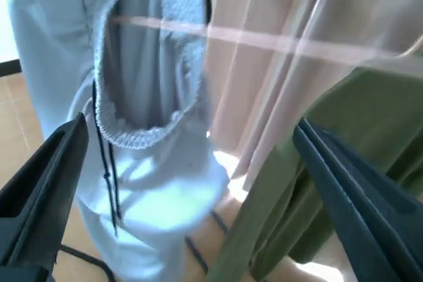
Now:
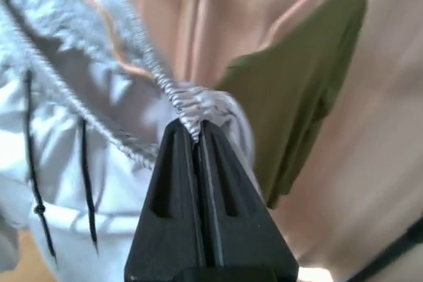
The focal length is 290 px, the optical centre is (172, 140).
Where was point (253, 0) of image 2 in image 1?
[380, 7]
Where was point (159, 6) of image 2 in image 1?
[268, 2]
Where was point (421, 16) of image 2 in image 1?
out of view
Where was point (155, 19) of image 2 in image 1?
[260, 15]
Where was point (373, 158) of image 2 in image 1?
out of view
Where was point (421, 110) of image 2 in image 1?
out of view
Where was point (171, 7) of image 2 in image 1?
[281, 5]
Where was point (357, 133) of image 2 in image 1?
out of view
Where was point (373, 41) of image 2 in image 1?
out of view
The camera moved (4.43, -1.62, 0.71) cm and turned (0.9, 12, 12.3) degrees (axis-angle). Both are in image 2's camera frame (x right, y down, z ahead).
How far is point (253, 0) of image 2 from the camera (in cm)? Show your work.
In image 1: (380, 7)
Lens distortion: small
With the camera's turn undone = (380, 7) rotated by (-0.9, -12, -12.3) degrees = (271, -5)
Shift in x = 271 − 253 = 18 px
Pixels from centre = 271 − 172 = 99 px
Depth = (focal length × move right − pixels from centre × move ahead) / shift = (290 × 4.43 − 99 × 0.71) / 18 = (1284.7 − 70.29) / 18 = 1214.41 / 18 = 67.5 cm
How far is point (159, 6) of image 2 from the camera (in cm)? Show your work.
In image 1: (268, 2)
Lens distortion: small
With the camera's turn undone = (268, 2) rotated by (-0.9, -12, -12.3) degrees = (175, 2)
Shift in x = 175 − 159 = 16 px
Pixels from centre = 175 − 172 = 3 px
Depth = (focal length × move right − pixels from centre × move ahead) / shift = (290 × 4.43 − 3 × 0.71) / 16 = (1284.7 − 2.13) / 16 = 1282.57 / 16 = 80.2 cm
